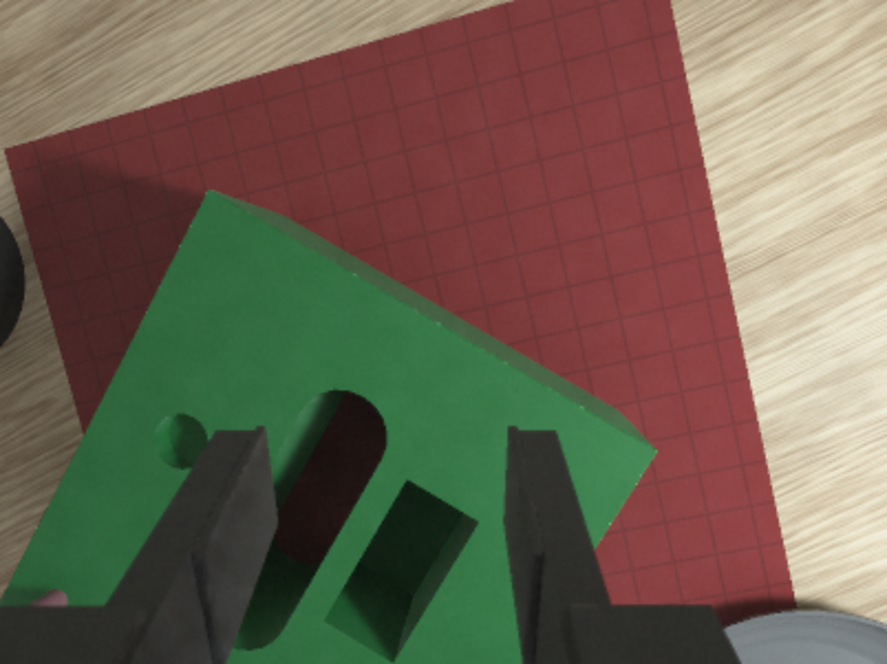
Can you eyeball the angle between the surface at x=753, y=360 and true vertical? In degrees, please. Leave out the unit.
87
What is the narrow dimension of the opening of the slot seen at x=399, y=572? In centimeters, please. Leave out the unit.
2.8
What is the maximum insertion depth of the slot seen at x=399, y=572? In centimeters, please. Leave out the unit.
5.0
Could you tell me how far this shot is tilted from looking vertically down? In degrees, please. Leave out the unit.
7
